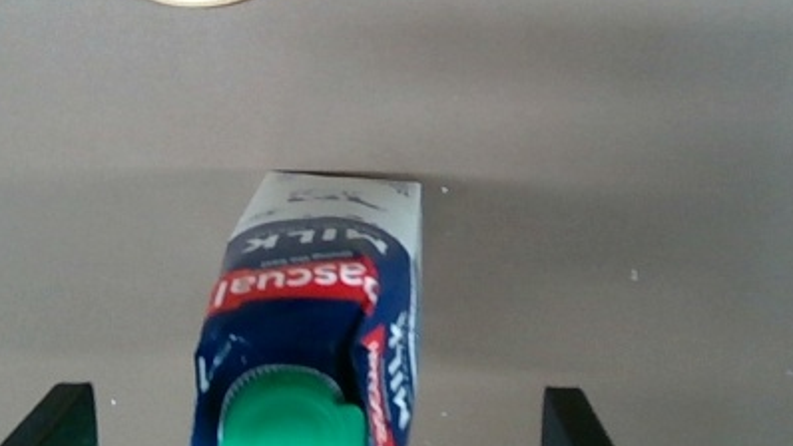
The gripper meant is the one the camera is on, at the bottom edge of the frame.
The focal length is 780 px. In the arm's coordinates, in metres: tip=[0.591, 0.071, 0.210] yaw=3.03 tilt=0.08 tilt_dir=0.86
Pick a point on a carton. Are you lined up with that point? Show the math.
Carton: at (313, 411)
Spot straight below the gripper: (329, 382)
Error right in the picture ≈ -0.003 m
Error up in the picture ≈ -0.005 m
Picture right, in the arm's axes = (cos(yaw), sin(yaw)) = (cos(3.03), sin(3.03)) = (-0.994, 0.111)
Picture up, in the arm's axes = (-sin(yaw), cos(yaw)) = (-0.111, -0.994)
Move = error right × picture right + error up × picture up = -0.003 × (-0.994, 0.111) + (-0.005) × (-0.111, -0.994) = (0.004, 0.005) m
Goal = tip + move = (0.591, 0.071) + (0.004, 0.005) = (0.595, 0.076) m
Distance to move = √(0.004² + 0.005²) = 0.006 m
Lined up (within 0.02 m)? 0.006 < 0.02, so yes
